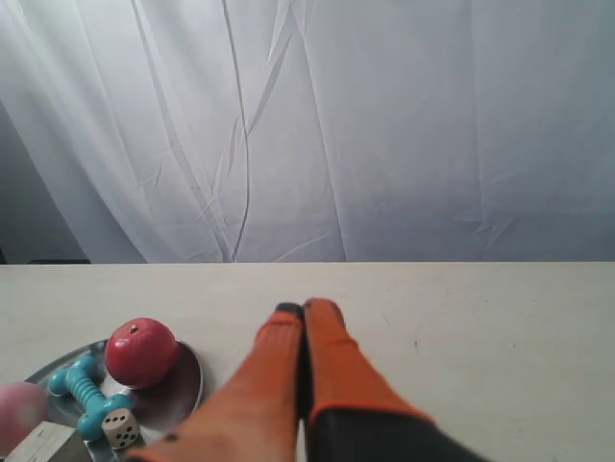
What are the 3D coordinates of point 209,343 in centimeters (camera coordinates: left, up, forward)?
(13.0, -17.5, 63.4)

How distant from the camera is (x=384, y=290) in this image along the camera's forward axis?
2.185 ft

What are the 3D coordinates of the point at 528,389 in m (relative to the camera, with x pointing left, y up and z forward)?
(-0.221, -0.177, 0.476)

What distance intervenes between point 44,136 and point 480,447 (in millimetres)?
1042

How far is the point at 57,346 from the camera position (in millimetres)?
694

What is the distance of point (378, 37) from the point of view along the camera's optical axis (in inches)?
28.84

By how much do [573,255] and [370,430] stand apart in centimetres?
81.3

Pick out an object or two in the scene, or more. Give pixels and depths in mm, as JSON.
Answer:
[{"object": "plate", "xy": [189, 374], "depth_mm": 572}]

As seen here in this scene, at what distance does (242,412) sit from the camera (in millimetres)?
70

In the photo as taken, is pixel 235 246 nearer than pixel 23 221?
Yes

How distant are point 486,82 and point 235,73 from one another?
1.374ft

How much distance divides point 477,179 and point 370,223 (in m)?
0.200

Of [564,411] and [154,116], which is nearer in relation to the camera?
[564,411]

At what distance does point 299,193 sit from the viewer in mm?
886

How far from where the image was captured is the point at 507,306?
0.590 meters

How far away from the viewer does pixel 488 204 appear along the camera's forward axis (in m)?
0.772

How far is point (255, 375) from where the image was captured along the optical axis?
0.082m
